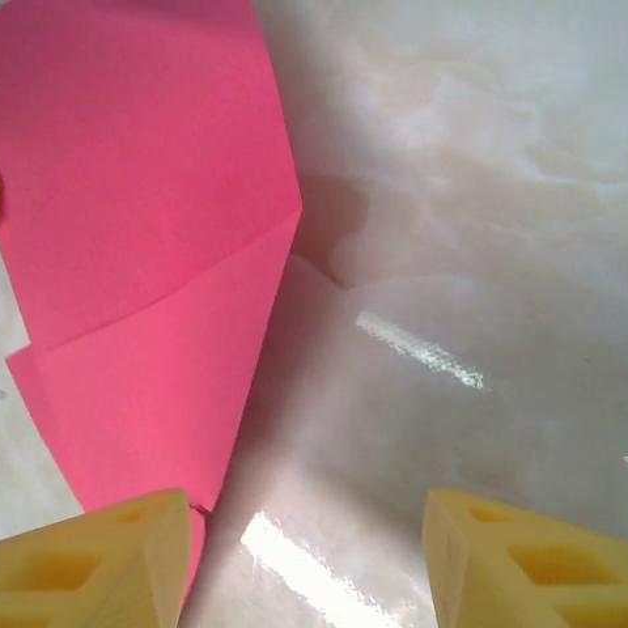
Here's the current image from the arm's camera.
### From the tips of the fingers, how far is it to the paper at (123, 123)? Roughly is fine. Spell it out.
One hundred six millimetres

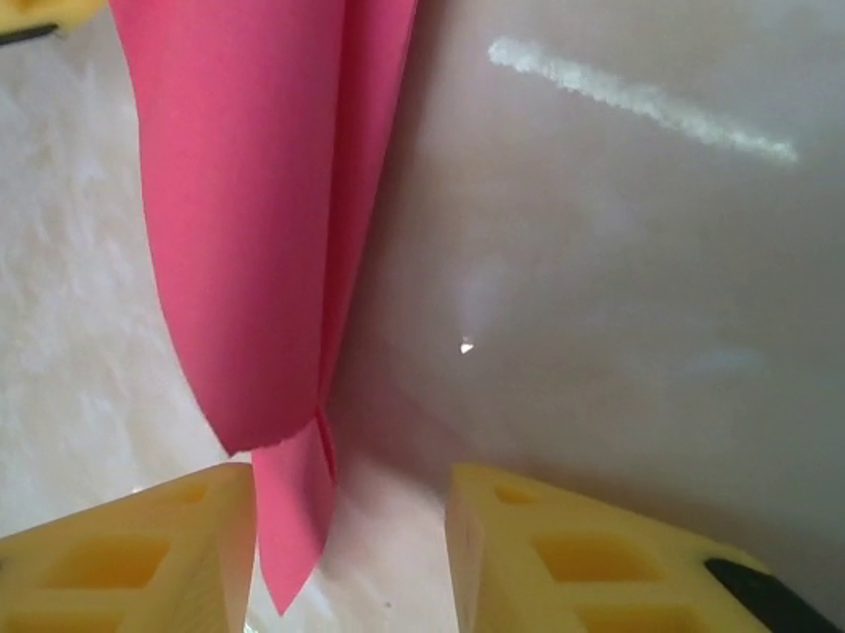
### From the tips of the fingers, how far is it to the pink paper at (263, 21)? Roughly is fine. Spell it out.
Sixty-seven millimetres

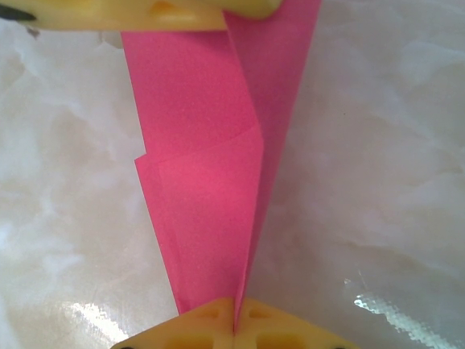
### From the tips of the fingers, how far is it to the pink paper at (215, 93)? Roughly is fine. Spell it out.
Sixty-nine millimetres

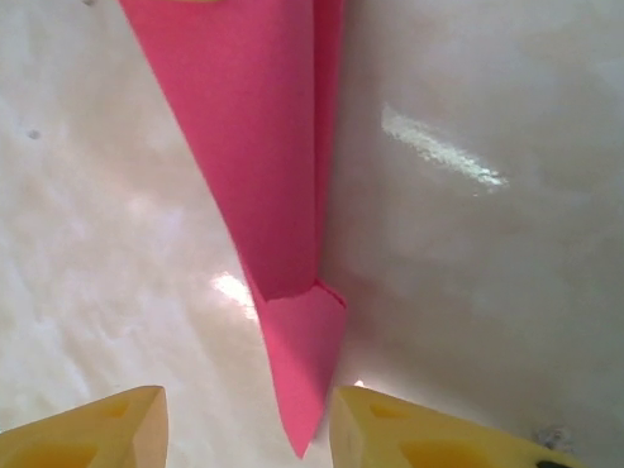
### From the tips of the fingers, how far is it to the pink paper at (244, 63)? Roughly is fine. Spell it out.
Sixty-four millimetres

